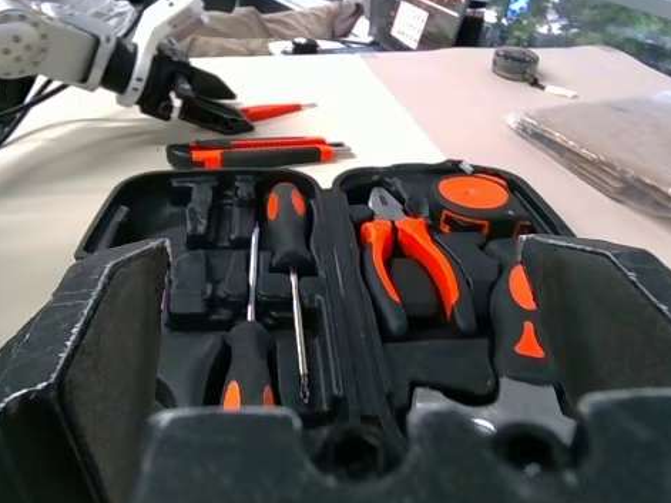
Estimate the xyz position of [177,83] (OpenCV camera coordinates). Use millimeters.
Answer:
(-140, -149, 485)

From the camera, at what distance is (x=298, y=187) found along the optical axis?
39.9 cm

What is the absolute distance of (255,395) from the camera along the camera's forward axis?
24.1 centimetres

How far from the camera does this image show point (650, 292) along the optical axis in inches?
2.78

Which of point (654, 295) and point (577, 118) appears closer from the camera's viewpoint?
point (654, 295)

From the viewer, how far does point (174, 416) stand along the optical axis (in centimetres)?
5.0

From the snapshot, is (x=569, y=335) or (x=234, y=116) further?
(x=234, y=116)

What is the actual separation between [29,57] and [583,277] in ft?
1.47

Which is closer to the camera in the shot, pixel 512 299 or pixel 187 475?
pixel 187 475

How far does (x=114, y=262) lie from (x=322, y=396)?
18.9cm

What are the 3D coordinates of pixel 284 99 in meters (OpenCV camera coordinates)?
(-0.056, -0.166, 0.601)

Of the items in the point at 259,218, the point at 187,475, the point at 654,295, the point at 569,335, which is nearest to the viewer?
the point at 187,475

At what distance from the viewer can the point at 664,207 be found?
1.397 feet

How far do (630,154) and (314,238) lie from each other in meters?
0.29

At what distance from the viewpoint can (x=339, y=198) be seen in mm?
372

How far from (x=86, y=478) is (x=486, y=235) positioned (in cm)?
32.4

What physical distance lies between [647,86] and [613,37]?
27.5cm

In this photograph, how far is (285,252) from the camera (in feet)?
1.06

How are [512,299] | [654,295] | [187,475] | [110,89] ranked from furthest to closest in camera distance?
[110,89] > [512,299] > [654,295] > [187,475]

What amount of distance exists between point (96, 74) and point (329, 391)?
351 millimetres

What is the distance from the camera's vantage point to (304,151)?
469 millimetres

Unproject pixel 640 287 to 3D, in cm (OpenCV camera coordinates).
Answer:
(3.7, 0.4, 7.0)

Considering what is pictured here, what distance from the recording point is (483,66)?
0.74 meters
